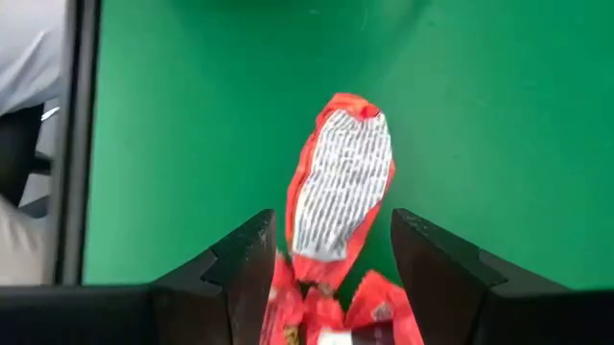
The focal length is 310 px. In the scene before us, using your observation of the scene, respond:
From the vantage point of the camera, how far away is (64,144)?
168 mm

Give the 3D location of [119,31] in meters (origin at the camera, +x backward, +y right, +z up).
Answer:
(-0.178, -0.107, 0.080)

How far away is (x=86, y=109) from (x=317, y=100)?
0.127 meters

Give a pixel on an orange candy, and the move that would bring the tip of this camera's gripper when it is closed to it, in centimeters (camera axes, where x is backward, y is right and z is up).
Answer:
[338, 195], offset (-1.5, 0.2, 0.9)

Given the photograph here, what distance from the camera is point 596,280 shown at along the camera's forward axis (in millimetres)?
121

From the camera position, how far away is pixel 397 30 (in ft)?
0.497

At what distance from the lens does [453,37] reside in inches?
5.77

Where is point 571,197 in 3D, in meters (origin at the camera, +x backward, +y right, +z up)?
(-0.127, 0.108, -0.011)

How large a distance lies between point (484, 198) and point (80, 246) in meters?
0.194

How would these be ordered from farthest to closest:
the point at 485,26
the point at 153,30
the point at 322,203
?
the point at 153,30 → the point at 485,26 → the point at 322,203

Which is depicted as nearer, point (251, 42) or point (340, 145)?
point (340, 145)

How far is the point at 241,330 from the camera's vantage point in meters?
0.066

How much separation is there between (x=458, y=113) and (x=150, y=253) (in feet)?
0.521

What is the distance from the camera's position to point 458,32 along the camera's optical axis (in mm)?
147

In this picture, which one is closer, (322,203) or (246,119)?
(322,203)

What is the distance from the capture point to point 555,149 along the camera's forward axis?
0.131m

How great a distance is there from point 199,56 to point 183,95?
0.023 m

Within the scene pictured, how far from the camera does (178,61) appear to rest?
0.168 metres
